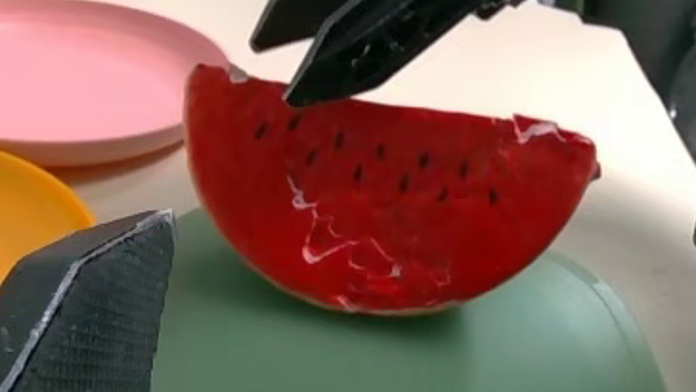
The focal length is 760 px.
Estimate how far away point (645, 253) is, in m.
0.360
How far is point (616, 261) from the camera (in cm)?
35.1
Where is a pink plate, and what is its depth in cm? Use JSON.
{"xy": [64, 83], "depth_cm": 42.2}
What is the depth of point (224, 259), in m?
0.308
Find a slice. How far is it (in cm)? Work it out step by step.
Position in the image: (373, 207)
Endpoints: (194, 175), (557, 234)
Apparent size = sqrt((557 - 194)**2 + (234 - 175)**2) = 368 px
Physical size ~ 13.4 cm
Depth = focal length * physical size / apparent size = 760 * 13.4 / 368 = 27.7 cm
